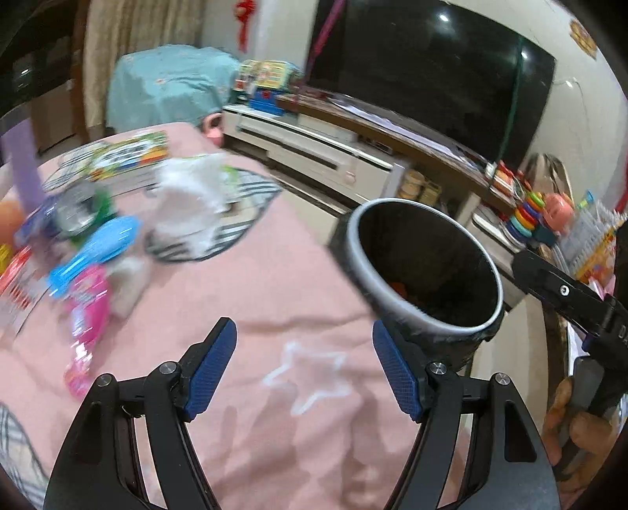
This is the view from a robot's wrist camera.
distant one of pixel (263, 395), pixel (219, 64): pixel (219, 64)
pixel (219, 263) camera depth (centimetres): 22
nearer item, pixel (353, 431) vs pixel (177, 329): pixel (353, 431)
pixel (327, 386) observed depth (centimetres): 15
